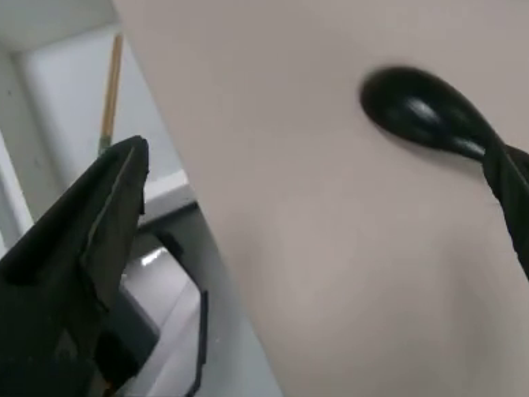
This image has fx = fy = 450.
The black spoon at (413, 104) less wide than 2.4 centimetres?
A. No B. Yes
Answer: A
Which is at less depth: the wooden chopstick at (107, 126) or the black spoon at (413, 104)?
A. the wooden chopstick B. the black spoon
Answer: B
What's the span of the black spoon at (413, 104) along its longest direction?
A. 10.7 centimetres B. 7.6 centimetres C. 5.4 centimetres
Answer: B
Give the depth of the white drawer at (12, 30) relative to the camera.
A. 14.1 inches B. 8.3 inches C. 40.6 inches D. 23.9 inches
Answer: D
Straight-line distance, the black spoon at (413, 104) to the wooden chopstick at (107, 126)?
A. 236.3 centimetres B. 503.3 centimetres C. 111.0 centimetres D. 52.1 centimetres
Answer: D
